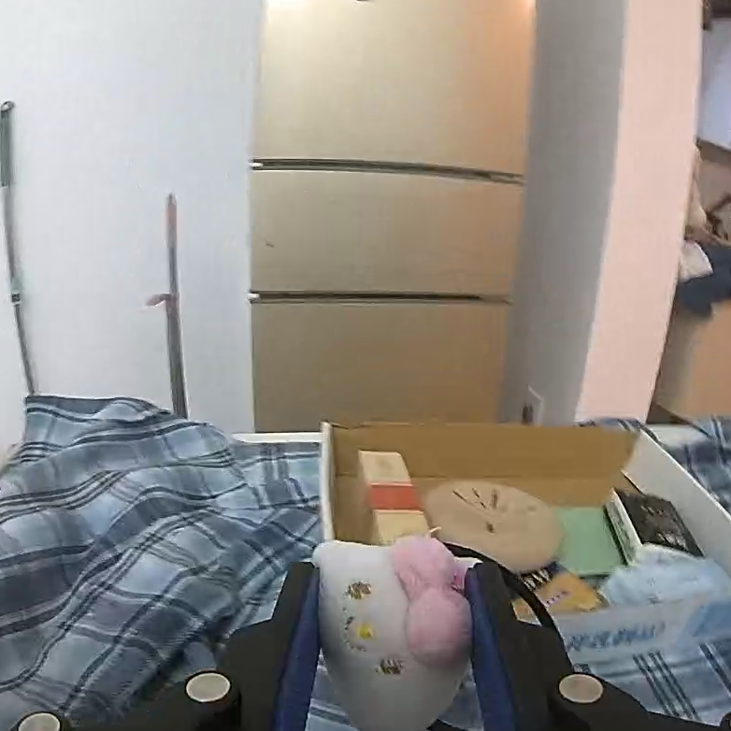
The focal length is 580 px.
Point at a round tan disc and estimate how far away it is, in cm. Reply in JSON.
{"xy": [492, 519], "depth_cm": 29.9}
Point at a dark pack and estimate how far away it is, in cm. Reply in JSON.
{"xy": [659, 523], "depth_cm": 32.0}
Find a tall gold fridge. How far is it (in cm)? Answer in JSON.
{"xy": [394, 108], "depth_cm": 93.3}
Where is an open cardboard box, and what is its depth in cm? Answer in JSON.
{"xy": [664, 623], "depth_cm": 24.7}
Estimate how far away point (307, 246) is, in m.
1.012
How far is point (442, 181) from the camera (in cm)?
101.1
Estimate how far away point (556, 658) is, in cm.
8.6
